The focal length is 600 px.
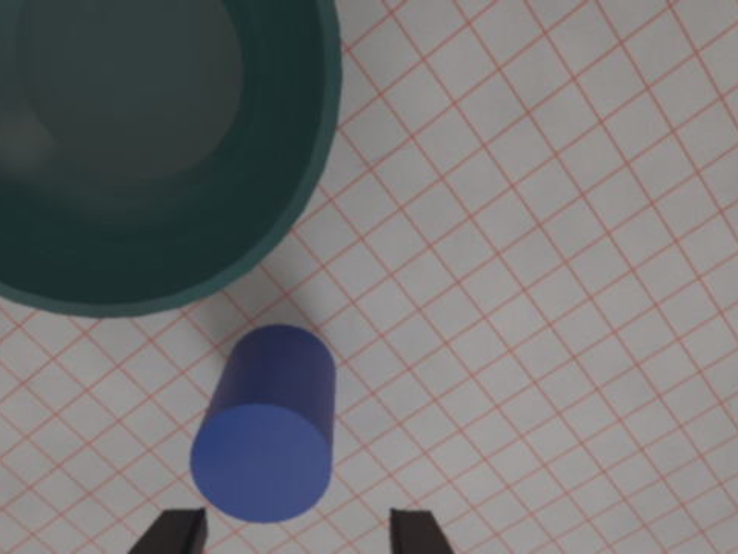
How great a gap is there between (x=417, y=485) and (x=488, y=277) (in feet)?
0.219

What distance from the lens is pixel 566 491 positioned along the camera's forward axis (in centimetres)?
18.0

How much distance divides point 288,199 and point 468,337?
7.0 cm

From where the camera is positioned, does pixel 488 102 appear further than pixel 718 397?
No

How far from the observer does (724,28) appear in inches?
5.44

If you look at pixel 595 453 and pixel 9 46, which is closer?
pixel 9 46

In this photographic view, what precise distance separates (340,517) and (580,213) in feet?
0.365

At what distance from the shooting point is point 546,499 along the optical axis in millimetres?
180

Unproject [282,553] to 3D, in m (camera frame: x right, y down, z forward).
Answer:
(-0.027, 0.085, 0.185)

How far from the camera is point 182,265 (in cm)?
12.8

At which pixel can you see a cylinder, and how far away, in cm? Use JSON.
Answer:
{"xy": [268, 427], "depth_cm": 12.3}

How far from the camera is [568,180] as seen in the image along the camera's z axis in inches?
5.85

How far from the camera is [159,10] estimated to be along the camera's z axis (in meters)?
0.129

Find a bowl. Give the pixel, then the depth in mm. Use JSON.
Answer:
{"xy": [96, 140], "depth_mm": 138}

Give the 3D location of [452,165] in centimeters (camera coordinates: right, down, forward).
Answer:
(2.0, -2.7, 14.7)

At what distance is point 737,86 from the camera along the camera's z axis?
0.468ft

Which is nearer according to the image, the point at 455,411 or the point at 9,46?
the point at 9,46

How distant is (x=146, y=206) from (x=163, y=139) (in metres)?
0.016

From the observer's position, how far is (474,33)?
137 mm
